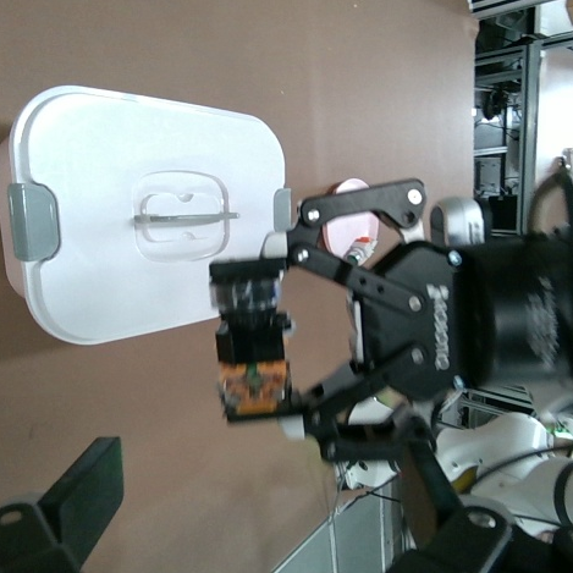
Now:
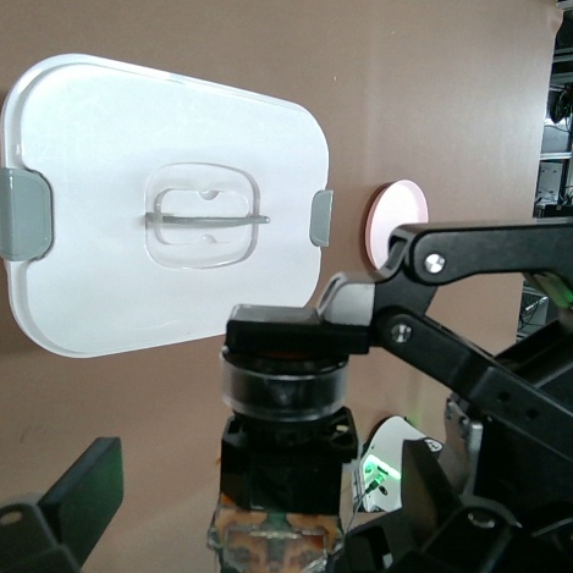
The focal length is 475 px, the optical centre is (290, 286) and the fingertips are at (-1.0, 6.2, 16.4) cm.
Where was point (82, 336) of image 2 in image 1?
[89, 324]
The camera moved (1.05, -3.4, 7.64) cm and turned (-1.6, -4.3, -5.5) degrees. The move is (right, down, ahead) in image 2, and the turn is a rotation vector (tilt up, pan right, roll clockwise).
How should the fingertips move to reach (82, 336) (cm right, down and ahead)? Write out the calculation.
Match in image 1: (89, 324)
Lens distortion: small
Without the rotation = (89, 324) rotated by (1.6, 4.3, 5.5) degrees = (128, 293)
Disparity in x = 128 - 82 = 46 px
Pixels from centre = 128 - 290 = -162 px
Depth = (focal length · move right - pixels from centre · move ahead) / disparity = (475 · 1.05 - (-162) · 7.64) / 46 = (498.75 - (-1237.68)) / 46 = 1736.43 / 46 = 37.7 cm
Right of the camera = (x - centre x) · depth / focal length = (82 - 290) · 37.7 / 475 = -16.5 cm
Down from the camera = (y - centre y) · depth / focal length = (336 - 286) · 37.7 / 475 = 4.0 cm
From the fingertips = (right, down, depth) - fingertips = (-16.5, 4.0, 37.7) - (-1.0, 6.2, 16.4) = (-15.5, -2.2, 21.3) cm
Between the fingers? no
